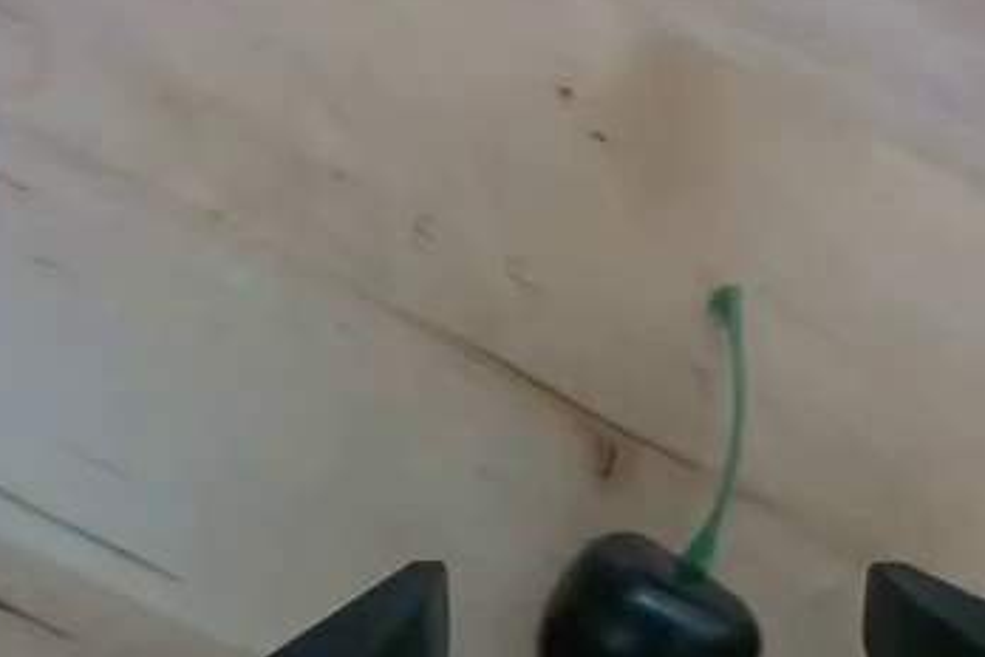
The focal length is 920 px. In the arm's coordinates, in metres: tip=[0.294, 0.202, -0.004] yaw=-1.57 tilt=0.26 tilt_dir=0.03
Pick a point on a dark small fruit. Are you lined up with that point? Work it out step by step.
Dark small fruit: pixel (646, 647)
Going straight down, the gripper lands at: (682, 598)
Gap right in the image ≈ -0.005 m
Gap up in the image ≈ -0.002 m
Image right, in the arm's axes = (cos(yaw), sin(yaw)) = (cos(-1.57), sin(-1.57)) = (0.001, -1.000)
Image up, in the arm's axes = (-sin(yaw), cos(yaw)) = (1.000, 0.001)
Move = gap right * image right + gap up * image up = -0.005 * (0.001, -1.000) + (-0.002) * (1.000, 0.001) = (-0.002, 0.005) m
New position = tip + move = (0.294, 0.202) + (-0.002, 0.005) = (0.292, 0.207) m
Distance to move = sqrt((-0.002)^2 + 0.005^2) = 0.005 m
Lined up (within 0.02 m)? 0.005 < 0.02, so yes
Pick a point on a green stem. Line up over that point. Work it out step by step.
Green stem: pixel (728, 295)
Going straight down, the gripper lands at: (682, 598)
Gap right in the image ≈ 0.005 m
Gap up in the image ≈ 0.035 m
Image right, in the arm's axes = (cos(yaw), sin(yaw)) = (cos(-1.57), sin(-1.57)) = (0.001, -1.000)
Image up, in the arm's axes = (-sin(yaw), cos(yaw)) = (1.000, 0.001)
Move = gap right * image right + gap up * image up = 0.005 * (0.001, -1.000) + 0.035 * (1.000, 0.001) = (0.035, -0.005) m
New position = tip + move = (0.294, 0.202) + (0.035, -0.005) = (0.329, 0.197) m
Distance to move = sqrt(0.035^2 + (-0.005)^2) = 0.035 m
Lined up already (within 0.02 m)? 0.035 >= 0.02, so no
